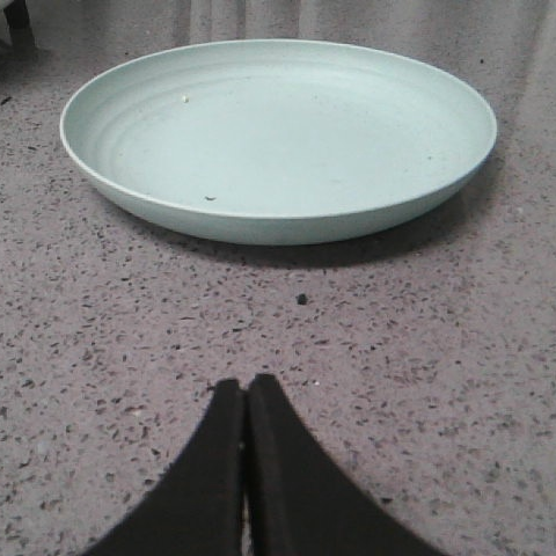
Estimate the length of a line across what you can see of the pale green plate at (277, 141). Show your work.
Physical span ≈ 18.3 cm
Edge pixels: (64, 141), (494, 141)
Span in pixels = 494 - 64 = 430 px
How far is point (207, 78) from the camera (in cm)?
34.5
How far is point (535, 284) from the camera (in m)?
0.208
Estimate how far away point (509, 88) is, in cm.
36.1
